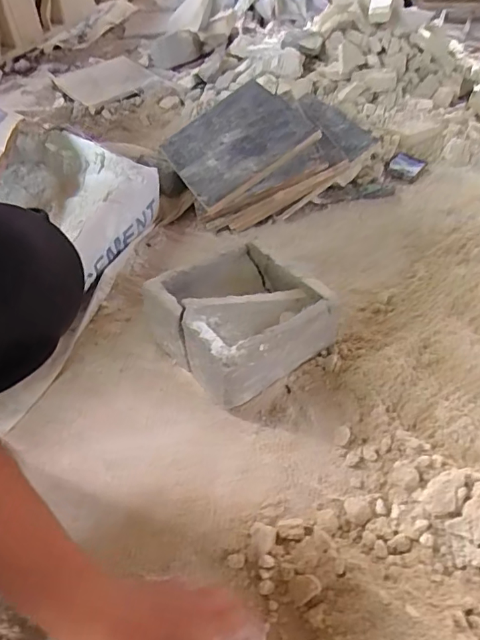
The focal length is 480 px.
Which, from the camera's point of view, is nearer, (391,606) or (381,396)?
(391,606)

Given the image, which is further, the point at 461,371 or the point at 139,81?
the point at 139,81

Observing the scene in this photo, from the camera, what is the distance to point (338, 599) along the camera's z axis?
1.477ft

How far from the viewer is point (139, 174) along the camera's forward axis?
84.8 centimetres

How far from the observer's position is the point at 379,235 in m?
0.882

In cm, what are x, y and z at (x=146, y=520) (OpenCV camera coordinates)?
(-10.4, 22.3, 53.1)

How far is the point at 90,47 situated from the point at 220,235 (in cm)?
112.2

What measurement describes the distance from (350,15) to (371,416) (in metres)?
1.065

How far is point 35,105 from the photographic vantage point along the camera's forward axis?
1.293 m

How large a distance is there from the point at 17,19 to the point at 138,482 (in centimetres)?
154.8

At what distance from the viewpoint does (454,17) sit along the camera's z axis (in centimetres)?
150.1

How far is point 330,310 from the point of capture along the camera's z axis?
61.8 centimetres

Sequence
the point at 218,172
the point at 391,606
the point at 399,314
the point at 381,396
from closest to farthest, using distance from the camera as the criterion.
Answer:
the point at 391,606 < the point at 381,396 < the point at 399,314 < the point at 218,172

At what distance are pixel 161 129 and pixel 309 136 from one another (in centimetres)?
43.3

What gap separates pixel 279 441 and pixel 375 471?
0.115 metres

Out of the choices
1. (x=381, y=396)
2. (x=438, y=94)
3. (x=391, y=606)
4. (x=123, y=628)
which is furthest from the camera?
(x=438, y=94)

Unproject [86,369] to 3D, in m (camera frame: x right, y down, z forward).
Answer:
(-0.218, 0.071, 0.674)

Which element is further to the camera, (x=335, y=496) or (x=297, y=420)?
(x=297, y=420)

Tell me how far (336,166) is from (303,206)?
0.344 ft

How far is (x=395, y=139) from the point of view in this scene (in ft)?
3.477

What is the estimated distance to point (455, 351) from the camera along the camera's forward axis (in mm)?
621

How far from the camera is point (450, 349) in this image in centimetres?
62.7

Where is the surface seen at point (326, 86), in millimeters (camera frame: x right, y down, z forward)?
(212, -570, 1165)
